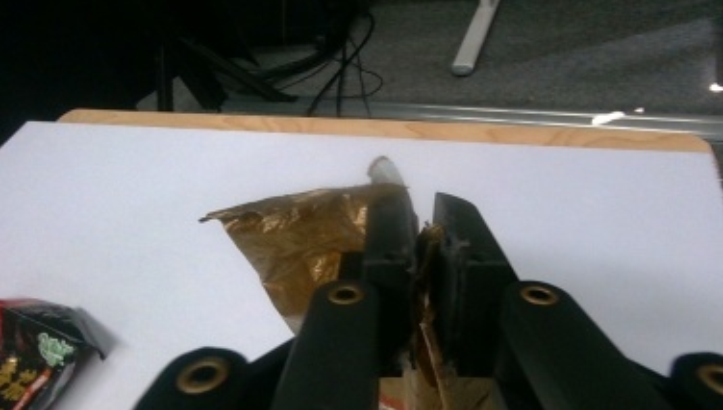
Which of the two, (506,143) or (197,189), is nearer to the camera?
(506,143)

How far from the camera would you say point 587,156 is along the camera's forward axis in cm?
30.7

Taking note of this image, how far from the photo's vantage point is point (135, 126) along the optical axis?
527 millimetres

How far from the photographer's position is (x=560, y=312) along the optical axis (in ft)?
0.214

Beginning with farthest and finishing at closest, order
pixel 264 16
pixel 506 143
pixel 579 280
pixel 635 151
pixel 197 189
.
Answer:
pixel 264 16, pixel 197 189, pixel 506 143, pixel 635 151, pixel 579 280

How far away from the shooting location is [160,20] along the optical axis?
4.646ft

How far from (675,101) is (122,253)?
4.360ft

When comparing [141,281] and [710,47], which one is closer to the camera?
[141,281]

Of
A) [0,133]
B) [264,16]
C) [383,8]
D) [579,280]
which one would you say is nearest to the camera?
[579,280]

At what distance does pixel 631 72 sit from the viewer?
120.4 cm

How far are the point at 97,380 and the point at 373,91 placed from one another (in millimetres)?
1306

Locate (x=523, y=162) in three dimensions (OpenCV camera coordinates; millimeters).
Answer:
(127, -33, 321)

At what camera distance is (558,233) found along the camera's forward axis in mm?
277

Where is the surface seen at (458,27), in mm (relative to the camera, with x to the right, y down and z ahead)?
(367, -666, 1567)

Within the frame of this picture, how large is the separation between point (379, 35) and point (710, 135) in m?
1.159

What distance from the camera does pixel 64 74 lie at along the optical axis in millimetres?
1263

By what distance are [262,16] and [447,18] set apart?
69.8 centimetres

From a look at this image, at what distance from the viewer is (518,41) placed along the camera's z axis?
1426 millimetres

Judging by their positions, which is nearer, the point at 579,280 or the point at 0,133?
the point at 579,280

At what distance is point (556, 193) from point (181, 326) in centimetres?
29.7

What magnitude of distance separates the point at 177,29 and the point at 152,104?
0.284m

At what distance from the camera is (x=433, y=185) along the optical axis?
1.093 feet

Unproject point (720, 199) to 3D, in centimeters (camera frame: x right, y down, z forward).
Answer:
(23.0, -0.4, 25.8)
